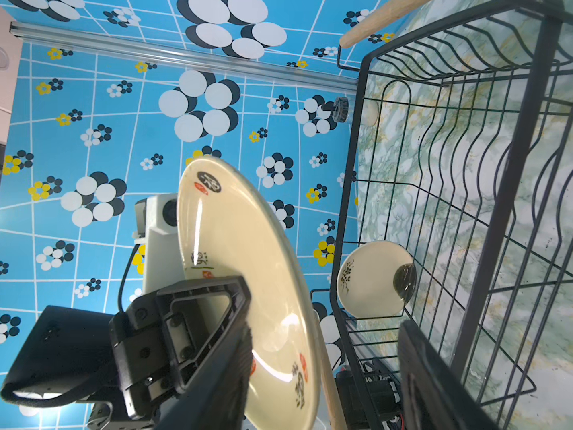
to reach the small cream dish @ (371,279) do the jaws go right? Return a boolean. true
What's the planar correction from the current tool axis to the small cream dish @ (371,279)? 0.10 metres right / 0.30 metres down
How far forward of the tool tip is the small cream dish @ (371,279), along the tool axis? around 0.32 metres
